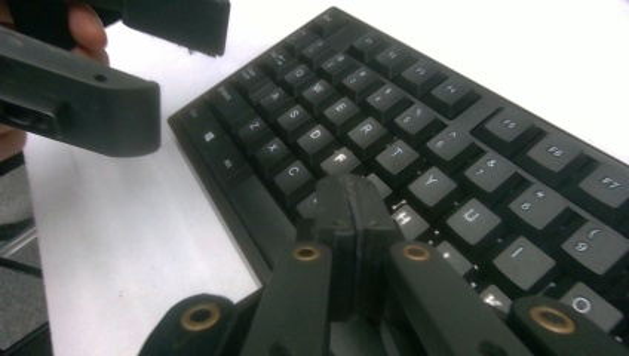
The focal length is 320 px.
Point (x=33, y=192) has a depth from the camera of 20.4 cm.
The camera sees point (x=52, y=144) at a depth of 22.5 cm.
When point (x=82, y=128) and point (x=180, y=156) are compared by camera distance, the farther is point (x=180, y=156).
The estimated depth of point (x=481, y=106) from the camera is 13.9 cm.
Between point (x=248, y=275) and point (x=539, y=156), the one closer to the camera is point (x=539, y=156).
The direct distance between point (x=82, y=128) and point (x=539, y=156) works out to 14.5 cm.
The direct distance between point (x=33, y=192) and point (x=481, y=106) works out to 26.3 cm.
